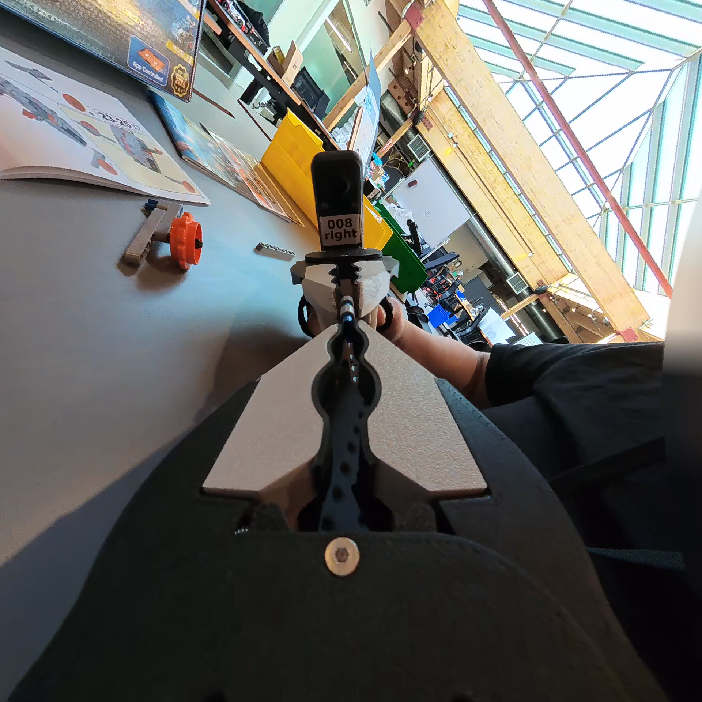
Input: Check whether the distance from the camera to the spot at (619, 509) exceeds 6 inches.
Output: Yes.
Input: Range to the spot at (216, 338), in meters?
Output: 0.209 meters.
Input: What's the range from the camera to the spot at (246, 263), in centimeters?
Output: 30.7 centimeters.
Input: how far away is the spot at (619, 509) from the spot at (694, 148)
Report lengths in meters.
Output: 7.628 meters.
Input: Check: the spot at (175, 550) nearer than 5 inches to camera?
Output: Yes.
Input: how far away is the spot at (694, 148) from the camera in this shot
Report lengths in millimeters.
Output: 4654 millimeters.
